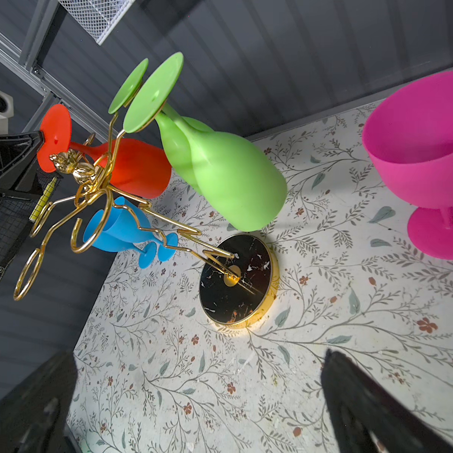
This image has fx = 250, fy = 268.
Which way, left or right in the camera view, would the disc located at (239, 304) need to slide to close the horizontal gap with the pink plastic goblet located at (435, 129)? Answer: right
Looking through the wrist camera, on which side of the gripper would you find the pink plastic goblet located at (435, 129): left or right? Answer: right
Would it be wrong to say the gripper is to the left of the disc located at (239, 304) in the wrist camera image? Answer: no
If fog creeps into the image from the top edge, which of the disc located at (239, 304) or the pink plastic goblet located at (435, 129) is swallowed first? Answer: the pink plastic goblet
